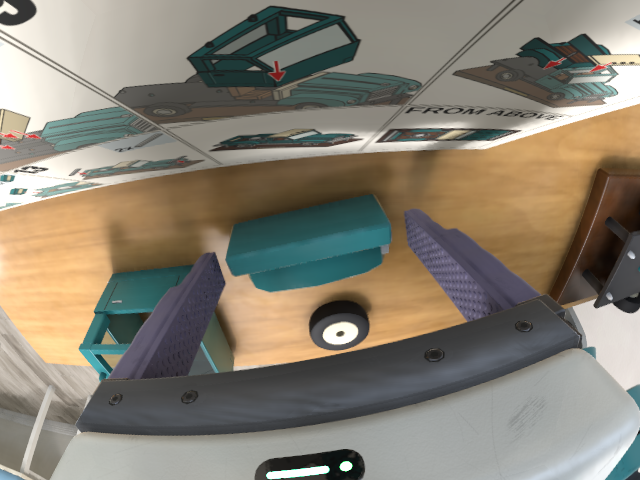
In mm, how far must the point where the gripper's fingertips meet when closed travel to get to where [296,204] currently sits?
32

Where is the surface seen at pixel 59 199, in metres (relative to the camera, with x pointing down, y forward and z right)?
(-0.030, 0.191, -0.192)

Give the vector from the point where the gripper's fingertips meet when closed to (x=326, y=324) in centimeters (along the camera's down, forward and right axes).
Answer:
(6.3, 5.4, 1.0)

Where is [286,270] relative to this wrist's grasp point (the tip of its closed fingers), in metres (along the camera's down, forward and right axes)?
(0.014, 0.000, -0.016)

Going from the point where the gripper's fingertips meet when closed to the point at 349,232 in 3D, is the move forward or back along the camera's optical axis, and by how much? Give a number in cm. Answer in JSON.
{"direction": "back", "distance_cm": 2.1}

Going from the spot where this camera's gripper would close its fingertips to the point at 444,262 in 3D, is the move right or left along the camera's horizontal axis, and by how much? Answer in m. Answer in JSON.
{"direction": "right", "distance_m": 0.062}

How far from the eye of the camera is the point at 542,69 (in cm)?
6.4

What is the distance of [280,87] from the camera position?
0.078 meters

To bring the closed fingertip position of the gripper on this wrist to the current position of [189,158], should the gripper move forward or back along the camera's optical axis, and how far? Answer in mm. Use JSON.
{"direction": "back", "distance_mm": 57}

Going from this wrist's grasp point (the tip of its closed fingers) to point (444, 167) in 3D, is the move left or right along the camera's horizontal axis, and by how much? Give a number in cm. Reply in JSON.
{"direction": "right", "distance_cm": 9.0}

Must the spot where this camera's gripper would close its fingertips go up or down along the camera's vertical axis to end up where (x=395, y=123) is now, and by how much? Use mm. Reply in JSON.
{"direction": "up", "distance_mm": 52}

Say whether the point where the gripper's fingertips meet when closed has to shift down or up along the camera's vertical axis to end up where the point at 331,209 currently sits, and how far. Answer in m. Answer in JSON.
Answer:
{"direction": "up", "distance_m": 0.025}

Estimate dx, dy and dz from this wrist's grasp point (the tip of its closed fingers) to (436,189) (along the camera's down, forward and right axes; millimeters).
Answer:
(-41, 13, 86)

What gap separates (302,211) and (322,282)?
0.157 feet

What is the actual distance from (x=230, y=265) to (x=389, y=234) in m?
0.095

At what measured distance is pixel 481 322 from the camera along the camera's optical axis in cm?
7.4

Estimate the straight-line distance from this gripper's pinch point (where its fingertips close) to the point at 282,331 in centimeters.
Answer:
11.4

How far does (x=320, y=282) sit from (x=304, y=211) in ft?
0.155

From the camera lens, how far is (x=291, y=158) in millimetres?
193

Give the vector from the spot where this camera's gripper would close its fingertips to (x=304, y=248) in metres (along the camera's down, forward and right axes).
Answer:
(-0.001, -0.019, -0.004)
